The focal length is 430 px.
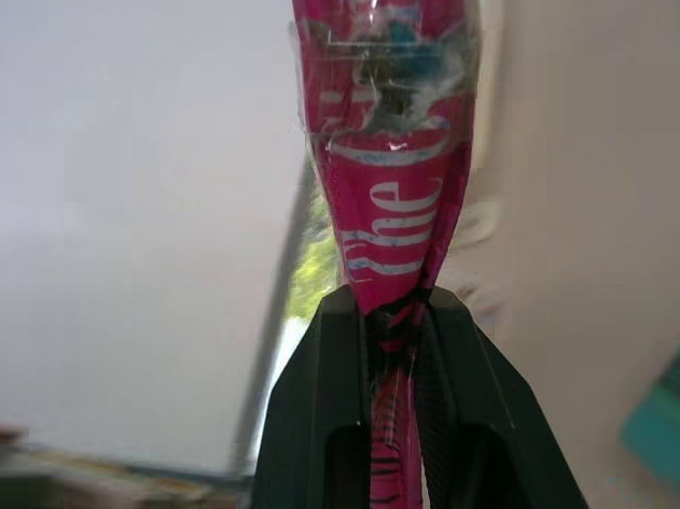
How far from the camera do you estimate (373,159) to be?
6.1 cm

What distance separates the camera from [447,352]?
68 millimetres

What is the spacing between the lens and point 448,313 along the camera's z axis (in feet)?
0.24

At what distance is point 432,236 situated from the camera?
0.232 feet

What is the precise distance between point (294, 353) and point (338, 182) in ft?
0.09

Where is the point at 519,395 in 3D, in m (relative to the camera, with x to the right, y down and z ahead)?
(0.027, 0.022, 0.064)

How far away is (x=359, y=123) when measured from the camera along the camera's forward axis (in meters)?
0.06

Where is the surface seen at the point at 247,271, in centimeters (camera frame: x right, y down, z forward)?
(-13.7, 2.6, 63.2)

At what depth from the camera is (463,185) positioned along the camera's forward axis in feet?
0.22

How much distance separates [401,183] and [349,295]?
0.03 meters

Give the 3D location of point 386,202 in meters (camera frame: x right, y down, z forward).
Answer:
(0.007, -0.008, 0.064)

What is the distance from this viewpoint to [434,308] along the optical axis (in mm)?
75

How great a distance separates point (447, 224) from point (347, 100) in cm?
2.5

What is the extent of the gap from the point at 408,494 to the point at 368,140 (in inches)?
3.13

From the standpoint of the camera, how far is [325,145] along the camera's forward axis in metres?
0.06

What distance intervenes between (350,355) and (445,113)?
0.04m

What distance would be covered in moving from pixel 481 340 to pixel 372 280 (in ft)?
0.07

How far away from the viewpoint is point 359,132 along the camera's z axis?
0.06 m
